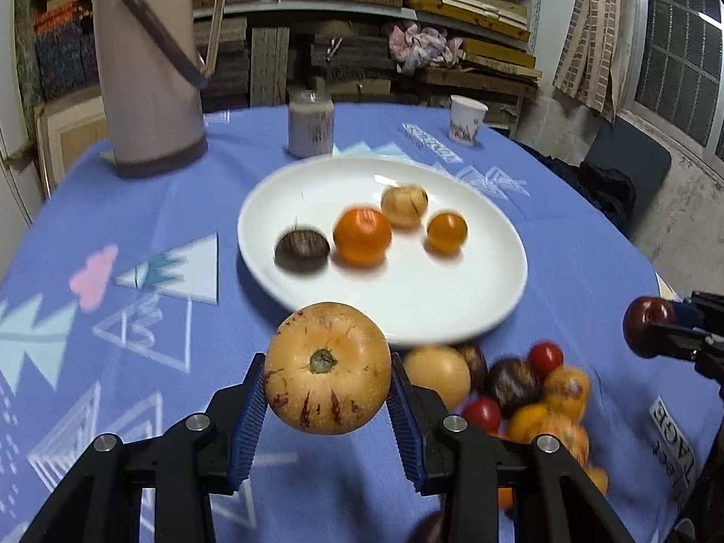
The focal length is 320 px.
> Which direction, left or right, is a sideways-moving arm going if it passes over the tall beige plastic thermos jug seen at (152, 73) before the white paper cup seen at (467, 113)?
Right
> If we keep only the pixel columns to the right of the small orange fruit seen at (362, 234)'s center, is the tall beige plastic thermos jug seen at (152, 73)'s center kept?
No
